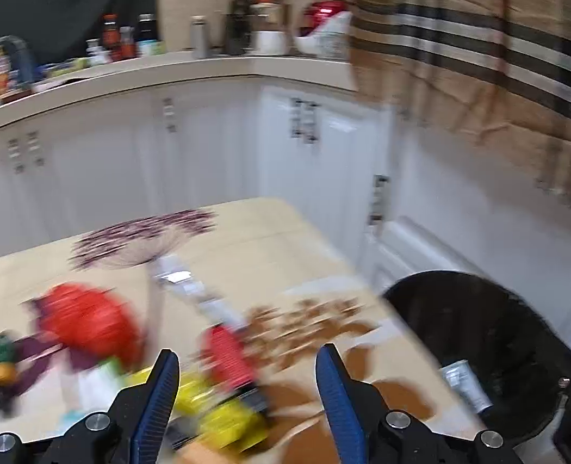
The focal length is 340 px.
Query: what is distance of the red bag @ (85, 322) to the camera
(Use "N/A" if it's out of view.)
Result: 19.6 cm.
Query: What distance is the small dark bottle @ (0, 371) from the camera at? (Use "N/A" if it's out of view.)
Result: 16.2 cm.
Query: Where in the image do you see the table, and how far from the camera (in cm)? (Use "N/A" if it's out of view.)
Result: (242, 230), 36.7 cm
